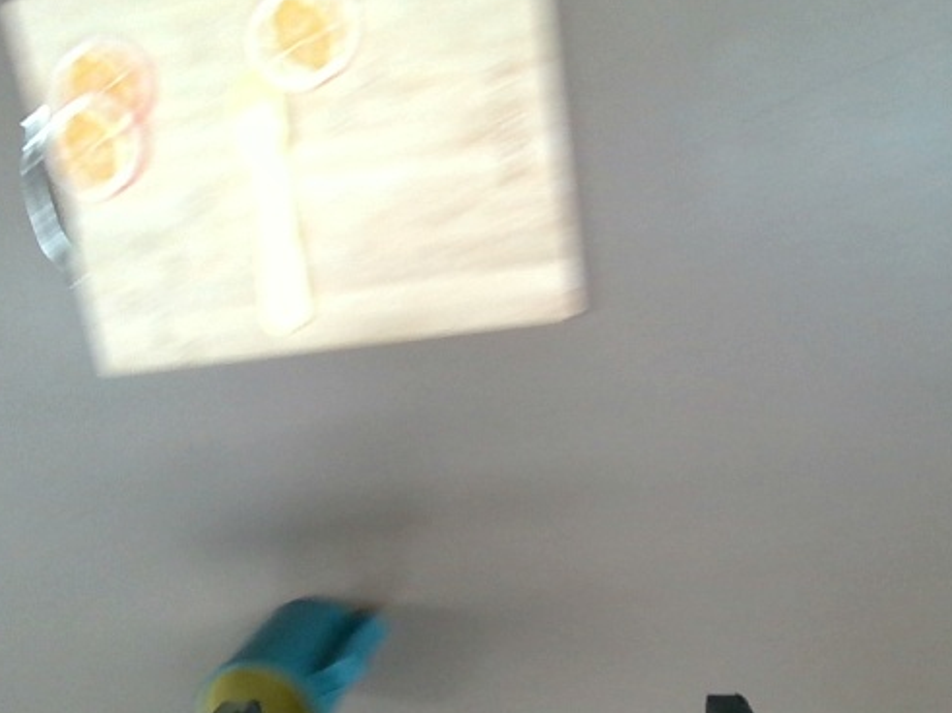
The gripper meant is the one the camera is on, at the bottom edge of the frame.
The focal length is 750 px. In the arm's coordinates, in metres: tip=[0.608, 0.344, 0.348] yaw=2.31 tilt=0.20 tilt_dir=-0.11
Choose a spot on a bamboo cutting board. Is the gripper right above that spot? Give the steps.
Bamboo cutting board: pixel (429, 157)
Spot straight below the gripper: (591, 400)
Offset right in the picture ~ -0.098 m
Offset up in the picture ~ 0.152 m
Picture right, in the arm's axes = (cos(yaw), sin(yaw)) = (cos(2.31), sin(2.31)) = (-0.674, 0.739)
Picture up, in the arm's axes = (-sin(yaw), cos(yaw)) = (-0.739, -0.674)
Move = offset right * picture right + offset up * picture up = -0.098 * (-0.674, 0.739) + 0.152 * (-0.739, -0.674) = (-0.046, -0.175) m
New position = tip + move = (0.608, 0.344) + (-0.046, -0.175) = (0.562, 0.169) m
Distance to move = sqrt((-0.046)**2 + (-0.175)**2) = 0.181 m
Lined up (within 0.02 m)? 0.181 >= 0.02, so no
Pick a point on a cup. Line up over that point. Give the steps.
Cup: pixel (295, 667)
Spot straight below the gripper: (591, 400)
Offset right in the picture ~ -0.180 m
Offset up in the picture ~ -0.159 m
Picture right, in the arm's axes = (cos(yaw), sin(yaw)) = (cos(2.31), sin(2.31)) = (-0.674, 0.739)
Picture up, in the arm's axes = (-sin(yaw), cos(yaw)) = (-0.739, -0.674)
Move = offset right * picture right + offset up * picture up = -0.180 * (-0.674, 0.739) + (-0.159) * (-0.739, -0.674) = (0.239, -0.026) m
New position = tip + move = (0.608, 0.344) + (0.239, -0.026) = (0.847, 0.318) m
Distance to move = sqrt(0.239**2 + (-0.026)**2) = 0.240 m
Lined up to begin with (within 0.02 m)? 0.240 >= 0.02, so no
